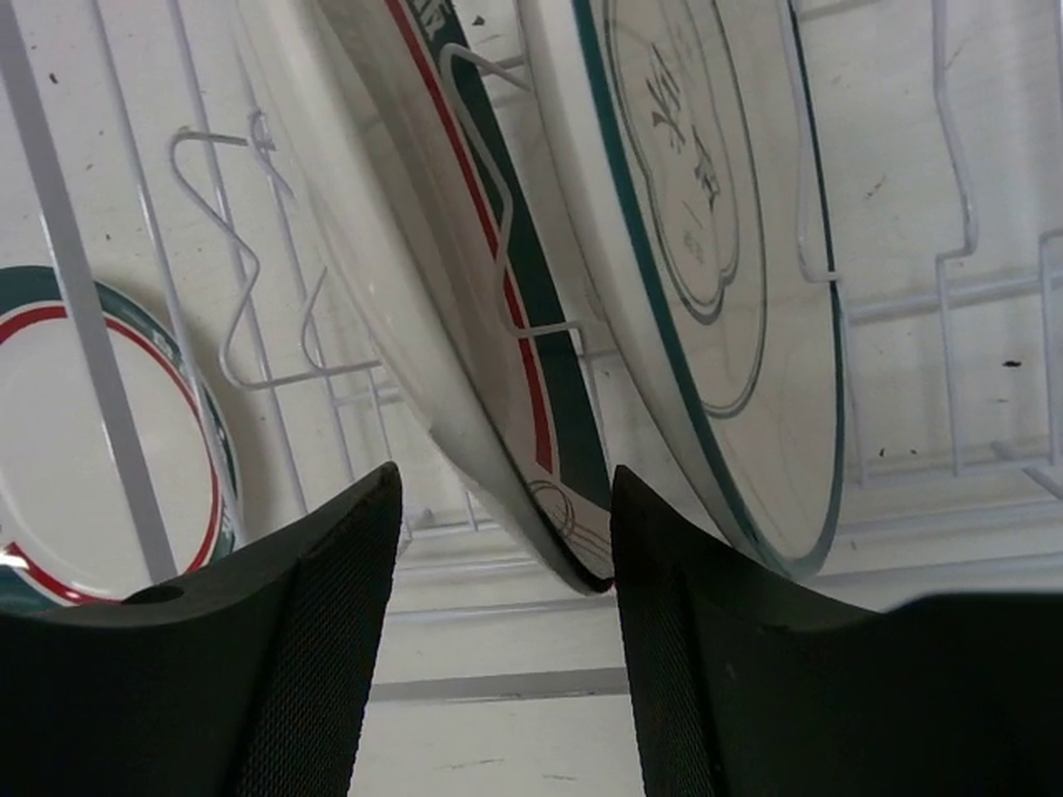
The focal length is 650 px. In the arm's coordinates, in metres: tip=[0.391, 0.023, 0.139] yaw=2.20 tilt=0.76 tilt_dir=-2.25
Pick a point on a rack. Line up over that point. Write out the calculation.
Rack: at (88, 314)
Spot straight below the gripper: (588, 402)
Error right in the image ≈ -0.129 m
Error up in the image ≈ 0.036 m
Image right, in the arm's axes = (cos(yaw), sin(yaw)) = (cos(2.20), sin(2.20)) = (-0.589, 0.808)
Image up, in the arm's axes = (-sin(yaw), cos(yaw)) = (-0.808, -0.589)
Move = error right × image right + error up × image up = -0.129 × (-0.589, 0.808) + 0.036 × (-0.808, -0.589) = (0.047, -0.125) m
Goal = tip + move = (0.391, 0.023) + (0.047, -0.125) = (0.438, -0.102) m
Distance to move = √(0.047² + (-0.125)²) = 0.134 m
Already lined up (within 0.02 m)? 0.134 ≥ 0.02, so no
